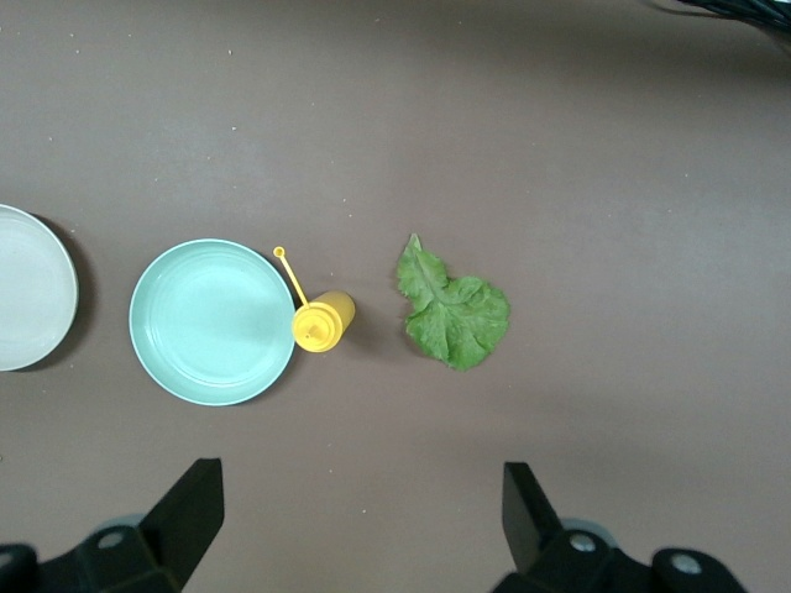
> What's the forward offset of the green lettuce leaf from the fingertips along the tool axis? (in m)
0.409
> hmm, the green lettuce leaf... left of my hand or right?
right
